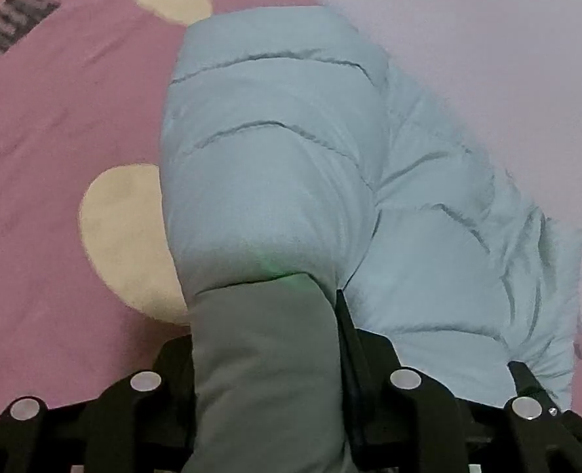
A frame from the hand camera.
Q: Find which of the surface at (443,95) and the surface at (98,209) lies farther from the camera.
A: The surface at (443,95).
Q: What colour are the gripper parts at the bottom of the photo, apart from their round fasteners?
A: The gripper parts are black.
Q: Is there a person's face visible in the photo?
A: No, there is no face in view.
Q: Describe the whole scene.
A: A puffy quilted garment fills much of the view, lying on a patterned surface with large round spots. Dark gripper parts with round, pale metallic fasteners reach in along the bottom edge, close to the fabric.
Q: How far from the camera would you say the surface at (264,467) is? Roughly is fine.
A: 6 cm.
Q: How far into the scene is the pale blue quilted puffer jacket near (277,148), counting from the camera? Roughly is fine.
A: 11 cm.
